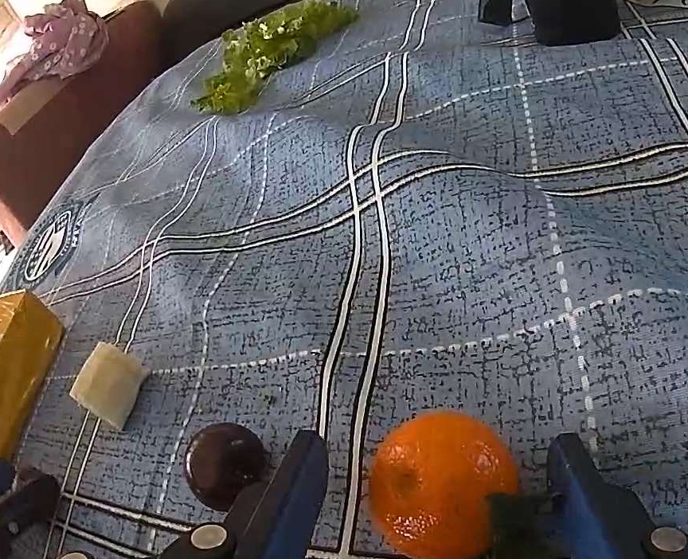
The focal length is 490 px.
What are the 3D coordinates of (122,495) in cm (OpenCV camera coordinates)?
(-10.0, 8.9, 18.1)

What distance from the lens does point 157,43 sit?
5.314 ft

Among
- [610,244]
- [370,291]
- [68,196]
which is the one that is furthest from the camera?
[68,196]

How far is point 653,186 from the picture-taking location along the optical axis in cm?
15.1

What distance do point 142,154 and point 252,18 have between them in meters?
1.179

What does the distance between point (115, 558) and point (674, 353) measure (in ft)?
0.693

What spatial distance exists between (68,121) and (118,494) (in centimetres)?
150.8

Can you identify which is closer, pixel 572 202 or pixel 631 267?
pixel 631 267

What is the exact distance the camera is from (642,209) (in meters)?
0.149

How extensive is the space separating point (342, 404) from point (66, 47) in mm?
1564

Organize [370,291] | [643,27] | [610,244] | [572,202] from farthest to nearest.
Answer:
[643,27] > [370,291] > [572,202] > [610,244]

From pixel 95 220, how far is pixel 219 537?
1.233 feet

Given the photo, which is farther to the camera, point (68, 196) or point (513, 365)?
point (68, 196)

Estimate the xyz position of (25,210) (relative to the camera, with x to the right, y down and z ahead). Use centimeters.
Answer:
(-96.3, -21.8, 122.8)

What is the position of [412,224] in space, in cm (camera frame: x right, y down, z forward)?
(2.6, -2.1, 18.6)

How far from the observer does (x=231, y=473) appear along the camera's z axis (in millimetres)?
142

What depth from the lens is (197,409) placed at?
193 mm

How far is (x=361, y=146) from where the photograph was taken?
219 mm

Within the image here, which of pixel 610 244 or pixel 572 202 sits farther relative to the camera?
pixel 572 202

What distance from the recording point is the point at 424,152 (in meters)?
0.199

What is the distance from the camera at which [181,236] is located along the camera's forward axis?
0.282 metres

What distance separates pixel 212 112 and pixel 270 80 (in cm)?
6.0

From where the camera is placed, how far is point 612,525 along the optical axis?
66 mm
